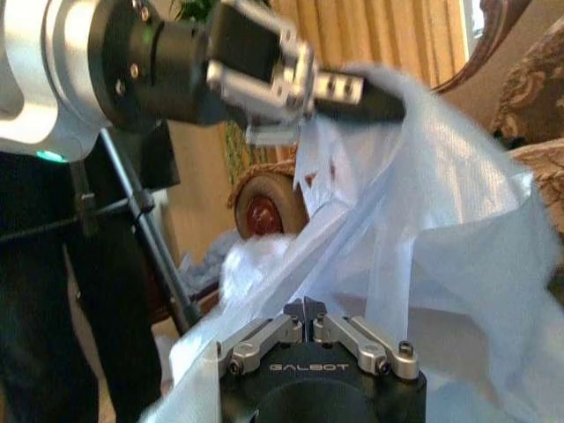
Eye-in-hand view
Seen from the camera, pixel <35, 224> lies at a depth of 58cm.
Pixel <62, 199> appears at a camera distance of 63cm.
From the lens, pixel <110, 241> is about 72cm away.
The distance from the camera to pixel <31, 202> is 57cm.
